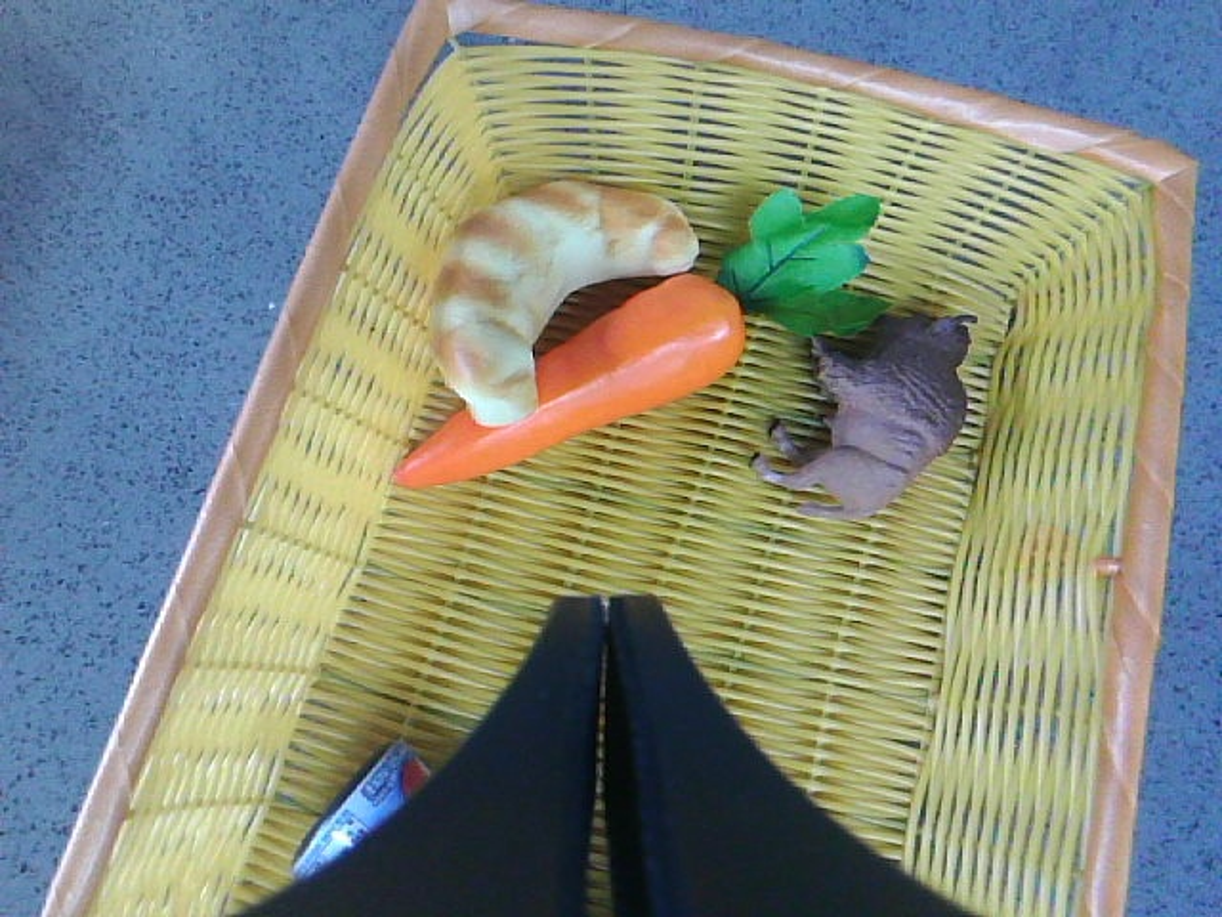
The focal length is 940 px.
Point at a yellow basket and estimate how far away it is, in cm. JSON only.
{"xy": [936, 660], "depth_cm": 34.3}
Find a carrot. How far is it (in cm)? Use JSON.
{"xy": [676, 335], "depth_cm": 33.5}
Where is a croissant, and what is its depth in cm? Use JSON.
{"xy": [562, 237], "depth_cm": 34.1}
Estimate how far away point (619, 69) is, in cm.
34.7
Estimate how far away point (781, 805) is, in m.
0.068
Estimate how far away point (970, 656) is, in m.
0.334
